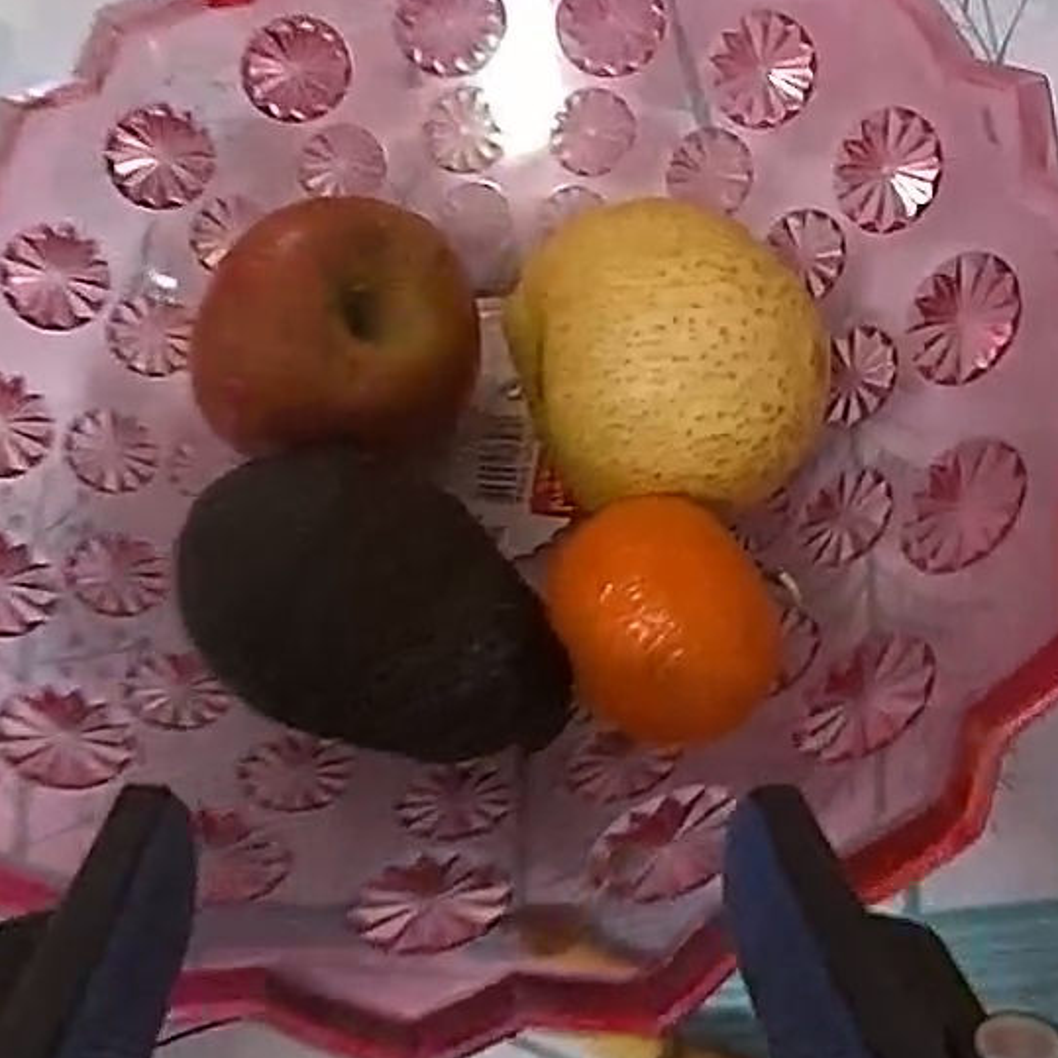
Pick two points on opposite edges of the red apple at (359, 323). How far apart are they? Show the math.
Actual size: about 6.1 cm
Opposite edges: (195, 330), (475, 319)
Size in the image = sqrt((475 - 195)^2 + (330 - 319)^2) = 280 px
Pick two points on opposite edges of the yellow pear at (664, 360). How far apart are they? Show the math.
Actual size: about 5.6 cm
Opposite edges: (662, 198), (666, 491)
Size in the image = sqrt((666 - 662)^2 + (491 - 198)^2) = 293 px
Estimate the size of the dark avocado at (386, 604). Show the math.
Actual size: about 7.7 cm
Opposite edges: (175, 549), (562, 650)
Size in the image = sqrt((562 - 175)^2 + (650 - 549)^2) = 400 px
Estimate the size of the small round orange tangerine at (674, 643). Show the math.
Actual size: about 4.5 cm
Opposite edges: (620, 501), (711, 739)
Size in the image = sqrt((711 - 620)^2 + (739 - 501)^2) = 255 px
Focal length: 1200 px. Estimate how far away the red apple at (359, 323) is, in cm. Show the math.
Depth = focal length * actual size / size in the image = 1200 * 6.1 / 280 = 26.1 cm
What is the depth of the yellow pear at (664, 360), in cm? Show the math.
Depth = focal length * actual size / size in the image = 1200 * 5.6 / 293 = 22.9 cm
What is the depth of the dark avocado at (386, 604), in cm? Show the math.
Depth = focal length * actual size / size in the image = 1200 * 7.7 / 400 = 23.1 cm
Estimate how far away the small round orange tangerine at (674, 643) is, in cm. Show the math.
Depth = focal length * actual size / size in the image = 1200 * 4.5 / 255 = 21.2 cm
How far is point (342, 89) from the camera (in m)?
0.307
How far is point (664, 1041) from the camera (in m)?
0.210
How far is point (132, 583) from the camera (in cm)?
26.8
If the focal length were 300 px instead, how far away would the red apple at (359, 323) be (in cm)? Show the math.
Depth = focal length * actual size / size in the image = 300 * 6.1 / 280 = 6.5 cm
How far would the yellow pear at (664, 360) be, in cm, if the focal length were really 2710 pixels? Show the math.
Depth = focal length * actual size / size in the image = 2710 * 5.6 / 293 = 51.8 cm
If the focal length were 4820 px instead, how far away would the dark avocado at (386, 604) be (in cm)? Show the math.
Depth = focal length * actual size / size in the image = 4820 * 7.7 / 400 = 92.8 cm
